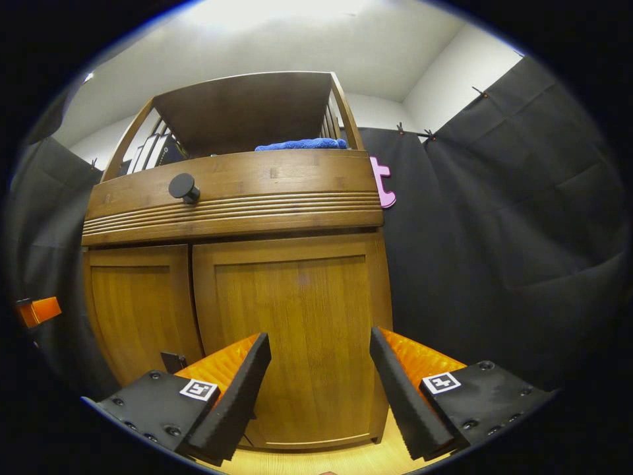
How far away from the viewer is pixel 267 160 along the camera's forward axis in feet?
0.988

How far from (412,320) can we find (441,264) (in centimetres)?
31.8

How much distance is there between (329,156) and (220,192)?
0.589ft

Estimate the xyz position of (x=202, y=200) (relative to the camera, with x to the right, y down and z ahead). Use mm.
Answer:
(-167, -63, 275)

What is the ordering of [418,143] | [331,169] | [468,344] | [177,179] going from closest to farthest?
[177,179]
[331,169]
[468,344]
[418,143]

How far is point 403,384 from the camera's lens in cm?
6.6

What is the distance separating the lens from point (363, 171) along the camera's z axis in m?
0.316

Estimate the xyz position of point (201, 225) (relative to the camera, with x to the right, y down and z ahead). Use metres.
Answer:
(-0.163, -0.019, 0.268)

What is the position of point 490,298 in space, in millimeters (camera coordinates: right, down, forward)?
(739, 285, 632)

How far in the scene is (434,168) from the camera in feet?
3.009

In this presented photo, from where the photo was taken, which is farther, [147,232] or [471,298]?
[471,298]

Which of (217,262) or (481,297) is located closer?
(217,262)

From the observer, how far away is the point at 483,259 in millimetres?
676

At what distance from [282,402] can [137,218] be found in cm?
42.0

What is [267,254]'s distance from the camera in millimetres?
284

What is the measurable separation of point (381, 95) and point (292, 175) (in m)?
1.822

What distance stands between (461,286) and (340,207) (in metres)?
0.805

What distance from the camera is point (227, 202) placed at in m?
0.280

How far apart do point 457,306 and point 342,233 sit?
81.3 centimetres

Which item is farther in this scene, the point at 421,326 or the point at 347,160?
the point at 421,326

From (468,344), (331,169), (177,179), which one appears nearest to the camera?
(177,179)

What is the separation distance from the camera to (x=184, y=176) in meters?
0.240

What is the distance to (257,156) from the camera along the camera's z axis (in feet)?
0.989
